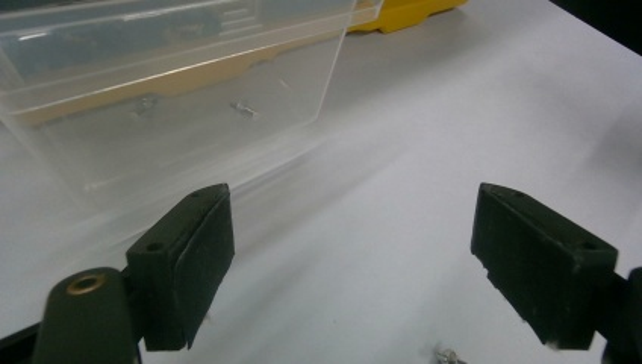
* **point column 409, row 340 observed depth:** 14.8 centimetres.
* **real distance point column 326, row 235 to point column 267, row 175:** 4.6 centimetres.
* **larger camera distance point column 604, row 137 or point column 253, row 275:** Point column 604, row 137.
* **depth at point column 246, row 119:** 19.5 centimetres.
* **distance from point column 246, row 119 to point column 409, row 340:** 14.6 centimetres.
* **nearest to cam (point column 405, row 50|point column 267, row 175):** Point column 267, row 175.
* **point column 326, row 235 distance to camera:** 16.7 centimetres.
